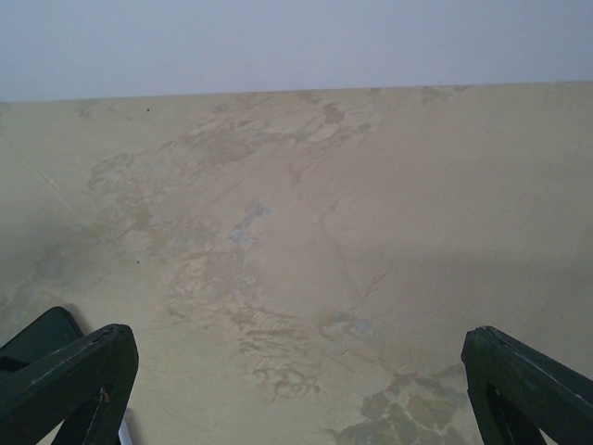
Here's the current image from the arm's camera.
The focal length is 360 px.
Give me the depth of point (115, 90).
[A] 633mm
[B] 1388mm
[A] 633mm
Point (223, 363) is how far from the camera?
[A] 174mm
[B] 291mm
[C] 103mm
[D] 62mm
[B] 291mm
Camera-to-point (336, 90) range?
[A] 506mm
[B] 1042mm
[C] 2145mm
[A] 506mm
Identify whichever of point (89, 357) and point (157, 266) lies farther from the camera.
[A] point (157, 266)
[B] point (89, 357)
[A] point (157, 266)
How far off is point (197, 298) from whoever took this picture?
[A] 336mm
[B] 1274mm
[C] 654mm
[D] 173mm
[A] 336mm
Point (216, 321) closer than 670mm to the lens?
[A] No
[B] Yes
[B] Yes
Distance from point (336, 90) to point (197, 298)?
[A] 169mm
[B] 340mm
[B] 340mm
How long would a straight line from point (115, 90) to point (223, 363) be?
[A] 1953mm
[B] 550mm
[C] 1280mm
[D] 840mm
[B] 550mm
